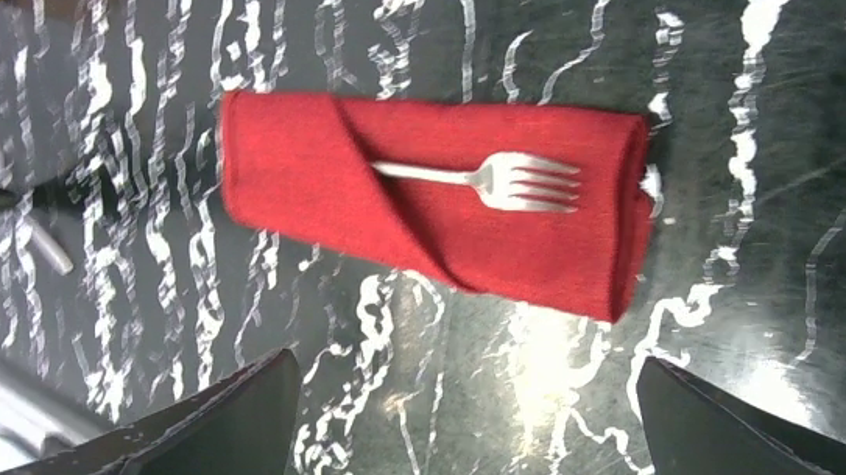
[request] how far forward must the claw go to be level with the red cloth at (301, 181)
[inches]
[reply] 7.5
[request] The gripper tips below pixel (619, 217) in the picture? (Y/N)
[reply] Y
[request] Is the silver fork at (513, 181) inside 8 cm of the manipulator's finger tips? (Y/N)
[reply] N
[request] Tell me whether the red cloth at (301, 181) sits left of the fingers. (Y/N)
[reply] Y
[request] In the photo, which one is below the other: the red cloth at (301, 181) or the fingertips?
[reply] the fingertips
